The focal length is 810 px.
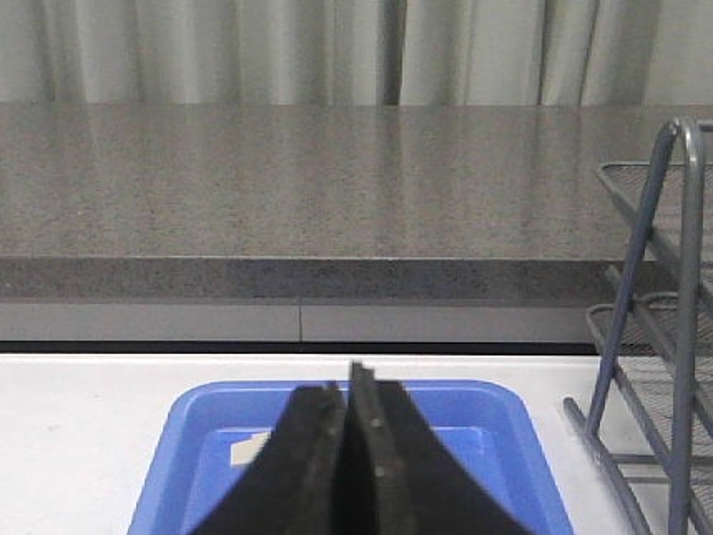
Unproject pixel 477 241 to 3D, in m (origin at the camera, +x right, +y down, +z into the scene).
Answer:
(0.111, -0.024, 0.745)

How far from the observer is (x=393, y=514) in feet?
0.263

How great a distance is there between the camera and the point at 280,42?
1241mm

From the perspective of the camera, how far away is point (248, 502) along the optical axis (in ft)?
0.279

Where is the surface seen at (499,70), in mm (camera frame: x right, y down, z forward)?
(223, -307, 1269)

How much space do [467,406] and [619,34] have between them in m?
0.827

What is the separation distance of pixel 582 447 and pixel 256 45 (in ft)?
2.879

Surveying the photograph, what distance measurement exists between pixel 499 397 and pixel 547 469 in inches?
3.46

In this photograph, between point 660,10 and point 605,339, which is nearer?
point 605,339

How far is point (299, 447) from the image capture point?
98 mm

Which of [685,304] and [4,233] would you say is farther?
[4,233]

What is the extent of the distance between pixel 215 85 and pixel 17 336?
65.5cm

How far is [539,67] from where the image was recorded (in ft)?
4.179

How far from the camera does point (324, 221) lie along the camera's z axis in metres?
0.795

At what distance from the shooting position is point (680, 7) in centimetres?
126.3

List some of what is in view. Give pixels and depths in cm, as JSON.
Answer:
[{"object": "blue tray", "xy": [511, 419], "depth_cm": 59.8}]

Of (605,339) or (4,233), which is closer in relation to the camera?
(605,339)

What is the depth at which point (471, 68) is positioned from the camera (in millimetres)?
1272
